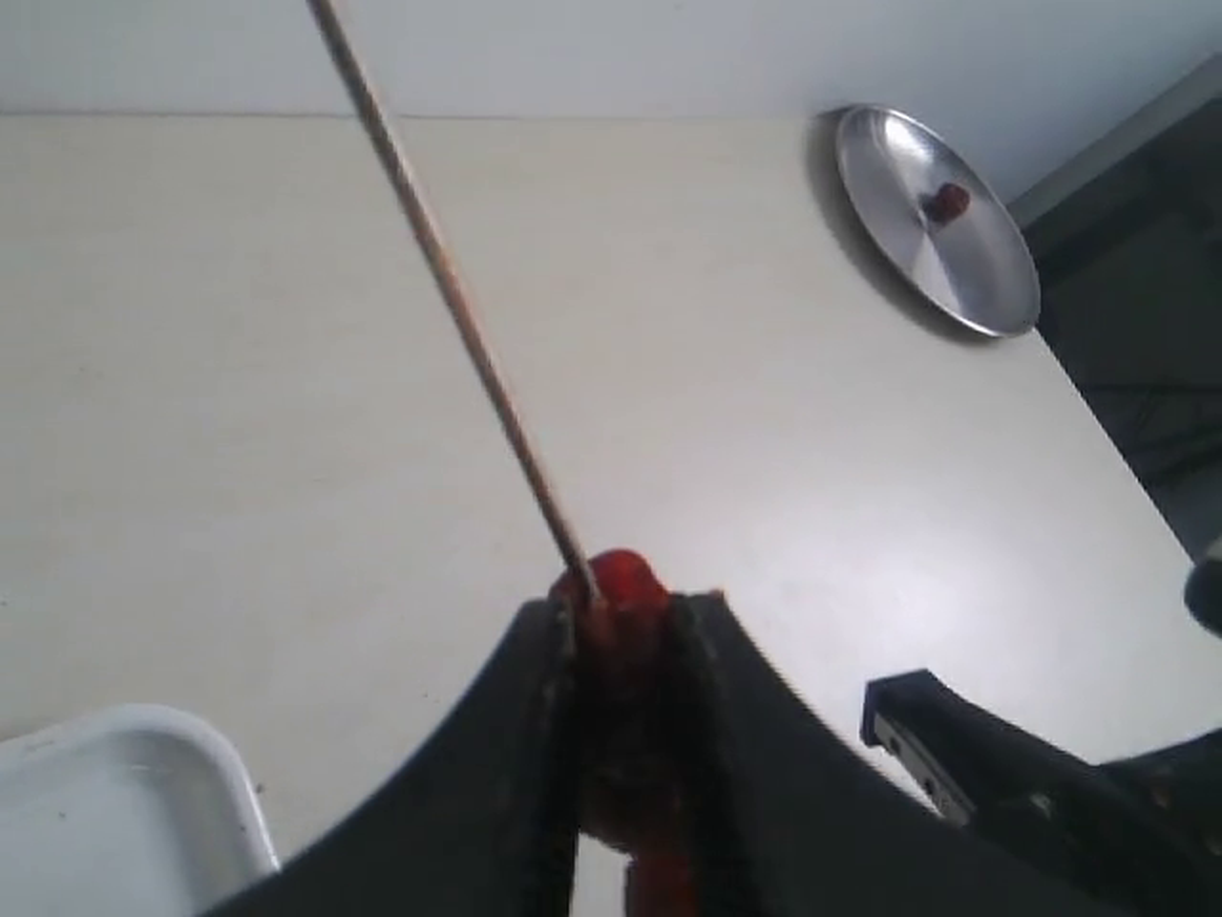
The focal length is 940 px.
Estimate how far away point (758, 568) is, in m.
0.418
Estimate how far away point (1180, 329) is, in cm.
206.0
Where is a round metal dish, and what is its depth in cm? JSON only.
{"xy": [972, 268], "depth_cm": 67.9}
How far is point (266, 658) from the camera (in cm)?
28.4
